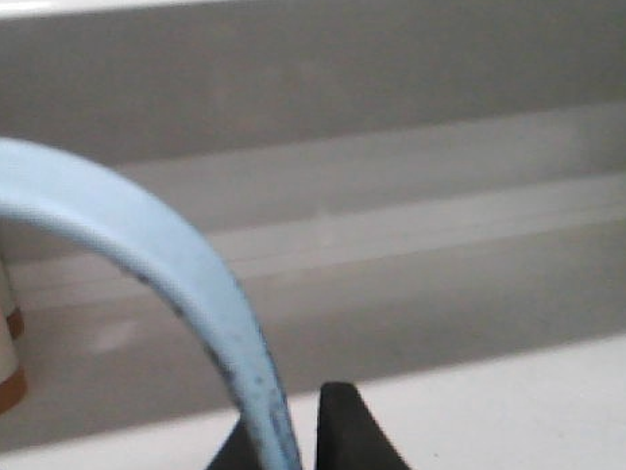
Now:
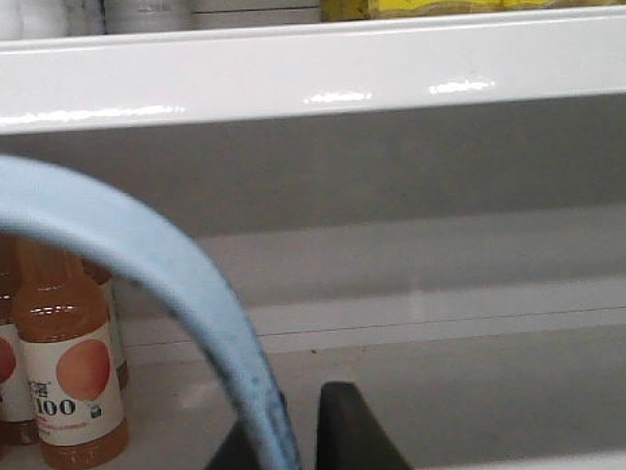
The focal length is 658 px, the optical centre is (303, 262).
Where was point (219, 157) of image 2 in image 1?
[100, 82]
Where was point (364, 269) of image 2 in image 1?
[265, 196]
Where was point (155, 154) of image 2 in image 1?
[28, 81]
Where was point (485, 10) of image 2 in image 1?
out of view
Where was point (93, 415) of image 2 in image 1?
out of view
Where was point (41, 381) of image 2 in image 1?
out of view
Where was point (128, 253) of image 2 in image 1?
moved
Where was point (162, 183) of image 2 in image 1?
[39, 112]
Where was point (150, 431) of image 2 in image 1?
[49, 376]
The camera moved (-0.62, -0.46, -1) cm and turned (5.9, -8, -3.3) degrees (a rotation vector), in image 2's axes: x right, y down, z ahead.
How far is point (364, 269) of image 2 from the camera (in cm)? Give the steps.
In image 1: (265, 196)
Lens distortion: small
Without the rotation = (265, 196) rotated by (-5.9, 8, 3.3) degrees = (359, 265)
Shift in x = 359 − 364 = -5 px, too small to triangulate
Depth ≈ 64.7 cm
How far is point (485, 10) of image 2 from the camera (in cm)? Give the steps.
In image 1: out of view, so can't triangulate
Depth ≈ 31.7 cm
